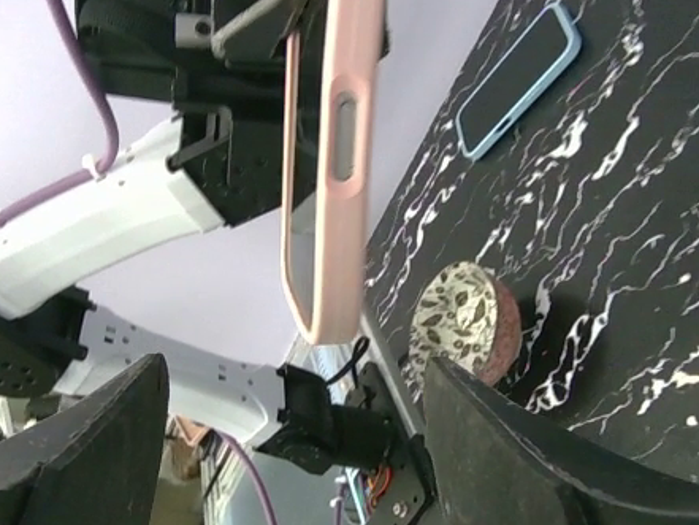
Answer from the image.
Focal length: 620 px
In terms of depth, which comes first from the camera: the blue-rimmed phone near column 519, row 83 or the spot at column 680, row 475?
spot at column 680, row 475
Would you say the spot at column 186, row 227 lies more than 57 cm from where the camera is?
No
